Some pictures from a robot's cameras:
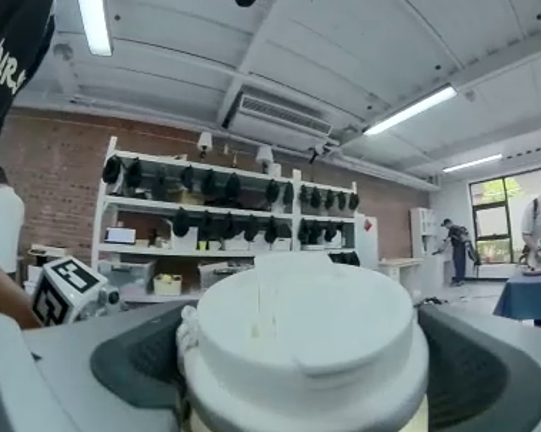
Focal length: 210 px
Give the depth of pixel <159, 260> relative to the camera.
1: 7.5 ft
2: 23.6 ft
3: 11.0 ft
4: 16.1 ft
1
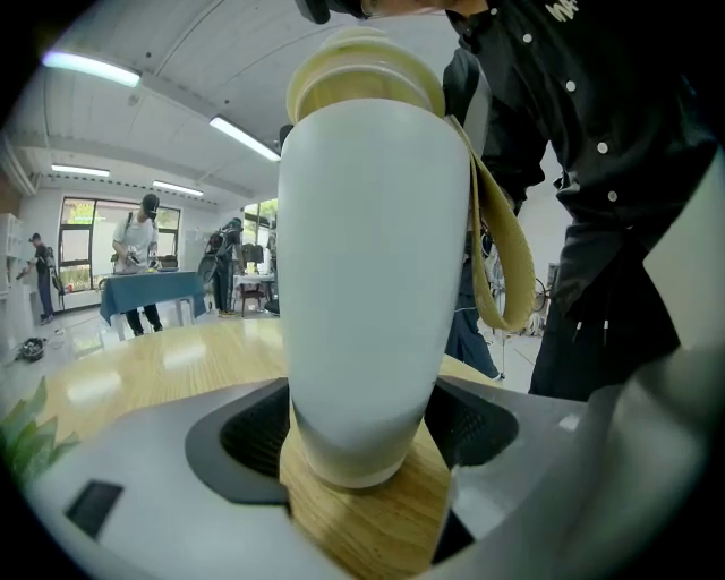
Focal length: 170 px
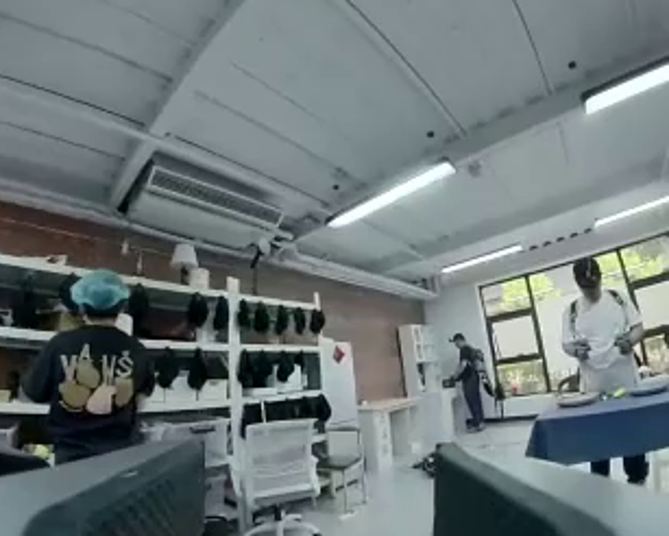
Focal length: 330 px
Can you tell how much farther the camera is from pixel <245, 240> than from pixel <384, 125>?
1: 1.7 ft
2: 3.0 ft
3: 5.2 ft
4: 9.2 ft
2
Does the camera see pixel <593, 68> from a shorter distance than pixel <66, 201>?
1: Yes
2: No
1
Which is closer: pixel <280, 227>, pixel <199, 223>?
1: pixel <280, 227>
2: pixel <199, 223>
2
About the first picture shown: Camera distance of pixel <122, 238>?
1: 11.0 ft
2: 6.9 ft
2
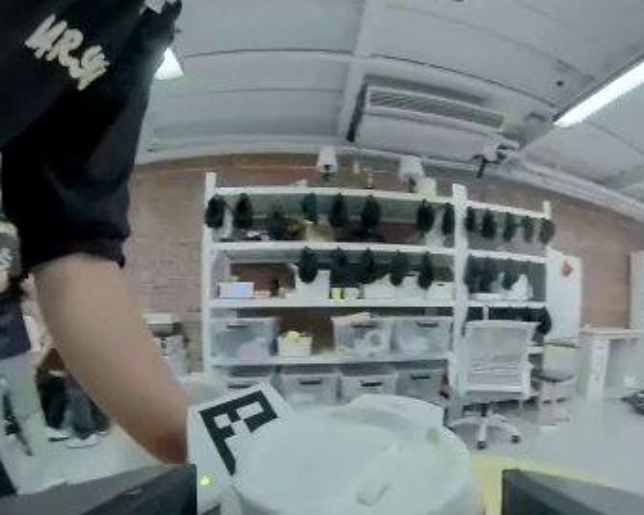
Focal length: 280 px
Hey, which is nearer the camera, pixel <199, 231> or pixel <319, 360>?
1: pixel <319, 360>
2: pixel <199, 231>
1
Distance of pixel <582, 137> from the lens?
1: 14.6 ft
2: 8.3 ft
2
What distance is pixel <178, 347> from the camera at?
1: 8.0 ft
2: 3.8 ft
1
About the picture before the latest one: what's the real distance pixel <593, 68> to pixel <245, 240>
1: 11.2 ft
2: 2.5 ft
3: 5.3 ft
1
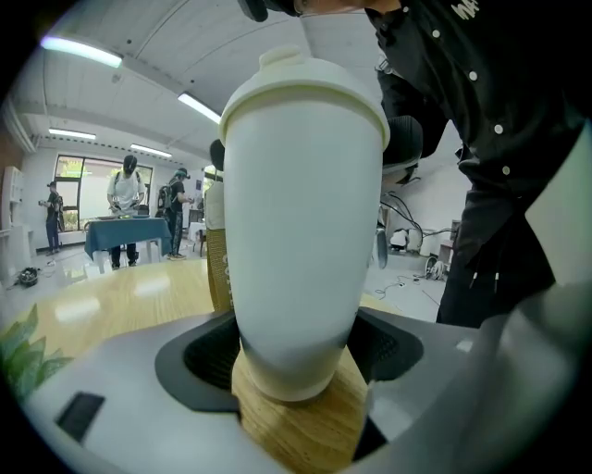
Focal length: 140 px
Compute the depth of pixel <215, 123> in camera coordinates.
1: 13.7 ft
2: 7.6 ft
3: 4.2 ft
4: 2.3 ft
2
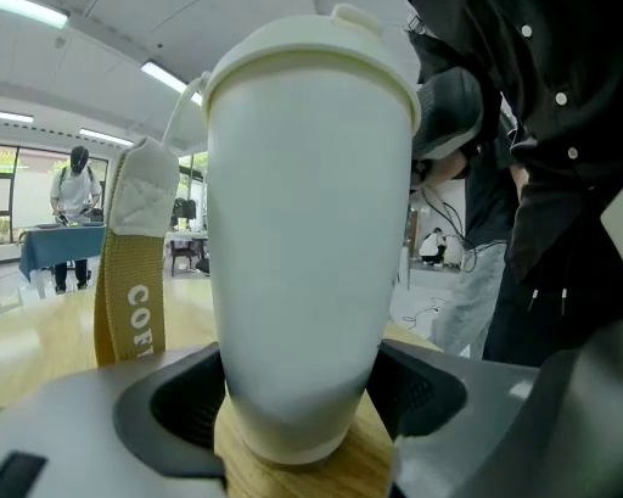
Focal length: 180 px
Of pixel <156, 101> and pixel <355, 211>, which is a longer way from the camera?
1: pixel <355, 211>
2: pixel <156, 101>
2
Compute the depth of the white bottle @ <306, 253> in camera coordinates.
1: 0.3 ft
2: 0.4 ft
2
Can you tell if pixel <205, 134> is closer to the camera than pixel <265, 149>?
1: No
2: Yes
1
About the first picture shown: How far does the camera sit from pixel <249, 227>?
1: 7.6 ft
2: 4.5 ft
1
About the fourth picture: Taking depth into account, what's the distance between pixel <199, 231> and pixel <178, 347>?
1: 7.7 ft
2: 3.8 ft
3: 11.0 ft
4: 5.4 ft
2
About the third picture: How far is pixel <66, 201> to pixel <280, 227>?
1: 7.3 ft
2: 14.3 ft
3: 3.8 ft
1
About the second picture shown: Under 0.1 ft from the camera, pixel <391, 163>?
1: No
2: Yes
1
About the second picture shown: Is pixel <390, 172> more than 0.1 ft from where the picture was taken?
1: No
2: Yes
2
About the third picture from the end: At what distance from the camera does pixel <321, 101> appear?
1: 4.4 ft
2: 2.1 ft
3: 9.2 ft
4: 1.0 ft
3
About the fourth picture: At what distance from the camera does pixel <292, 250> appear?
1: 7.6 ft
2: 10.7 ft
1
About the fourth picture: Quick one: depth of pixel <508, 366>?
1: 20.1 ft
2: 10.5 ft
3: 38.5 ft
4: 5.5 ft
4
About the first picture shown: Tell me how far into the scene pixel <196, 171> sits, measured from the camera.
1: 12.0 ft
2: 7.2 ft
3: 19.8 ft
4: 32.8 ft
2
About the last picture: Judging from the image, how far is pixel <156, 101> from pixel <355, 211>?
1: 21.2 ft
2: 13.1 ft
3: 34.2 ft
2
